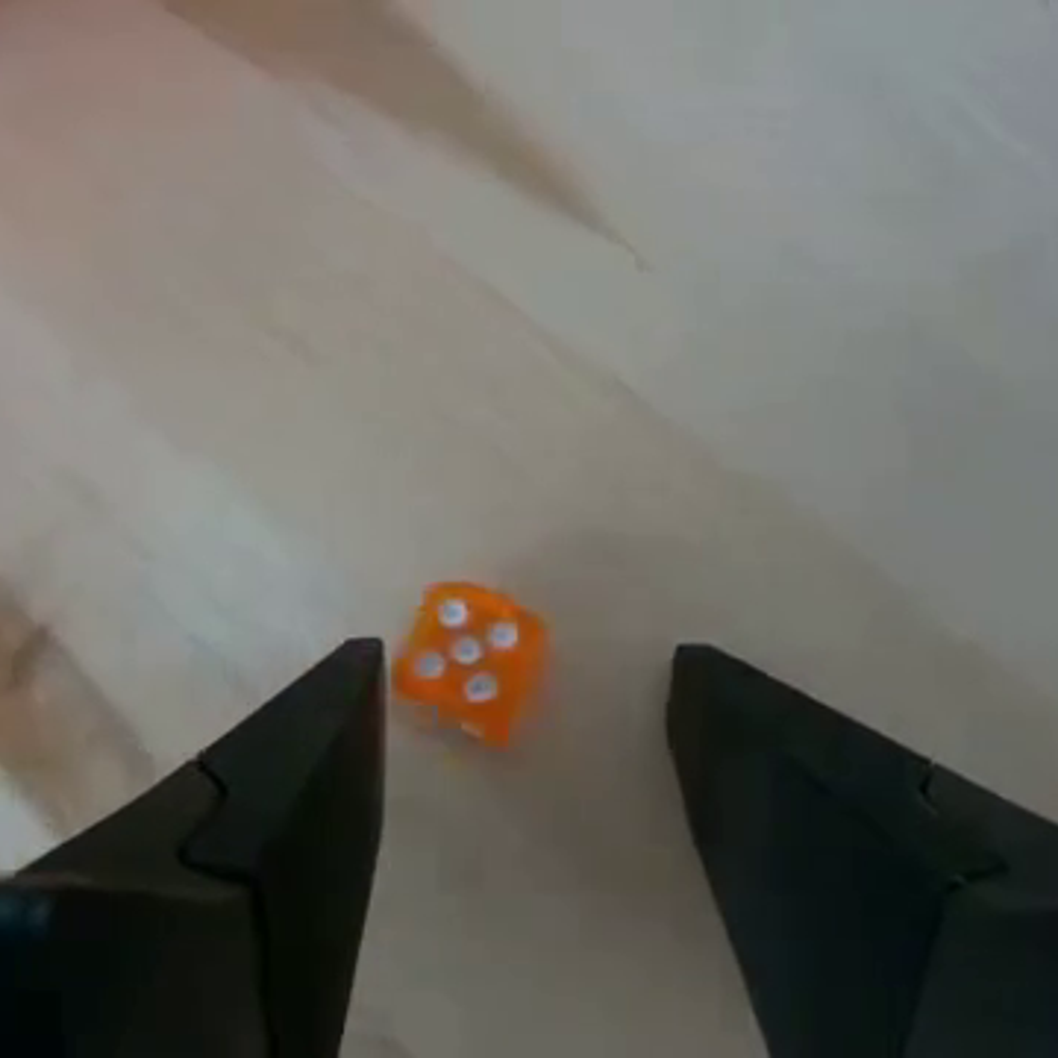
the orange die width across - 0.017 metres.
